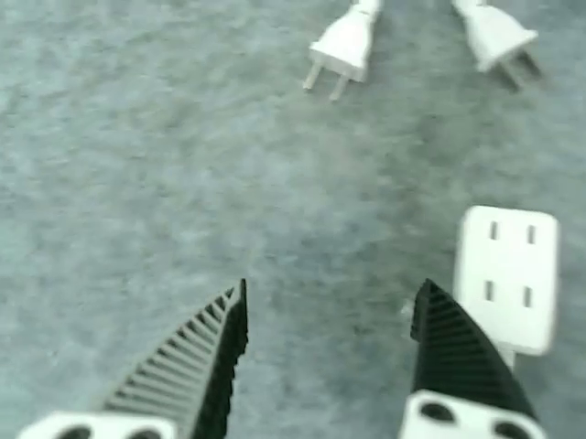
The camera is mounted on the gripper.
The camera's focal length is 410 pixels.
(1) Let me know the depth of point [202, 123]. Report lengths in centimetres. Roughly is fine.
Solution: Approximately 18 centimetres
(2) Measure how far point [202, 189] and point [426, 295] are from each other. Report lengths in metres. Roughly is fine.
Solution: Approximately 0.10 metres
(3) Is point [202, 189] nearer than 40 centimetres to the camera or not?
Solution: Yes
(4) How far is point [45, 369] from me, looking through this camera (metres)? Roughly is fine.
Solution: Approximately 0.16 metres
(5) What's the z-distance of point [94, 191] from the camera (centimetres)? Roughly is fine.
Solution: Approximately 17 centimetres
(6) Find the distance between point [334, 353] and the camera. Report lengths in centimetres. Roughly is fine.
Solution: Approximately 16 centimetres
